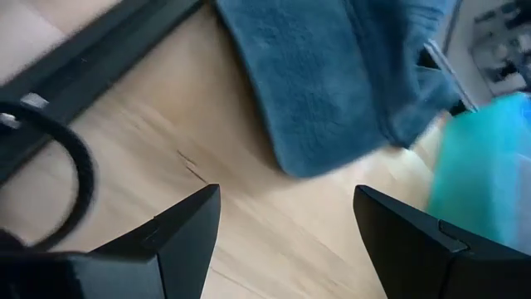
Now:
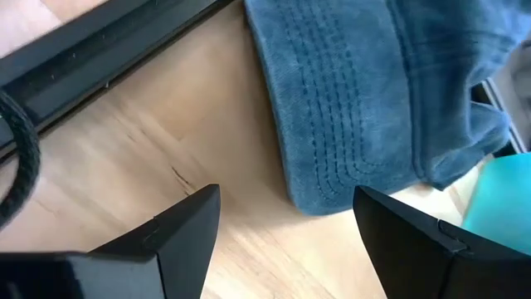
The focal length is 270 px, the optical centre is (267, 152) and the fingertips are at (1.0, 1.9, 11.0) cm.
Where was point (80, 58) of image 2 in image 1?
[90, 62]
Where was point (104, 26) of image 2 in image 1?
[103, 35]
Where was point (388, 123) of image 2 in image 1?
[349, 89]
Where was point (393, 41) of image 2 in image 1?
[346, 22]
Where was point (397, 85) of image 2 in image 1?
[352, 56]
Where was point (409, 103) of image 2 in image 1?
[364, 69]
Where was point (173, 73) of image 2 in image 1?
[163, 67]
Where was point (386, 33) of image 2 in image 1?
[339, 17]
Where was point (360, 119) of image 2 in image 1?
[326, 87]
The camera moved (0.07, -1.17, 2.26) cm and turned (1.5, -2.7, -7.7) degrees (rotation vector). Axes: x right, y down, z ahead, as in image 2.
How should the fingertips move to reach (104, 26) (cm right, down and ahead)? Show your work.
Same point in image 1: (103, 35)
Lens distortion: small
With the camera's turn undone = (103, 35) rotated by (-1.5, 2.7, 7.7) degrees = (138, 27)
Disparity in x = 138 − 104 = 34 px
Pixels from centre = 138 − 267 = -129 px
Depth = (focal length × move right − pixels from centre × move ahead) ÷ disparity = (270 × 0.07 − (-129) × 2.26) ÷ 34 = (18.9 − (-291.54)) ÷ 34 = 310.44 ÷ 34 = 9.1 cm
Right of the camera = (x − centre x) × depth ÷ focal length = (104 − 267) × 9.1 ÷ 270 = -5.5 cm
Down from the camera = (y − centre y) × depth ÷ focal length = (26 − 152) × 9.1 ÷ 270 = -4.2 cm
From the fingertips = (right, down, depth) − fingertips = (-5.5, -4.2, 9.1) − (1.0, 1.9, 11.0) = (-6.5, -6.1, -1.9) cm
Would closing now pinch that exact spot? no
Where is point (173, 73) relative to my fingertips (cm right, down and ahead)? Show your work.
Same point in image 1: (163, 67)
Lens distortion: small, but the parallax is too slight for a reliable depth
Depth ≈ 12.5 cm
Right of the camera = (x − centre x) × depth ÷ focal length = (173 − 267) × 12.5 ÷ 270 = -4.4 cm
Down from the camera = (y − centre y) × depth ÷ focal length = (73 − 152) × 12.5 ÷ 270 = -3.7 cm
From the fingertips = (right, down, depth) − fingertips = (-4.4, -3.7, 12.5) − (1.0, 1.9, 11.0) = (-5.4, -5.6, 1.5) cm
Would closing now pinch that exact spot? no
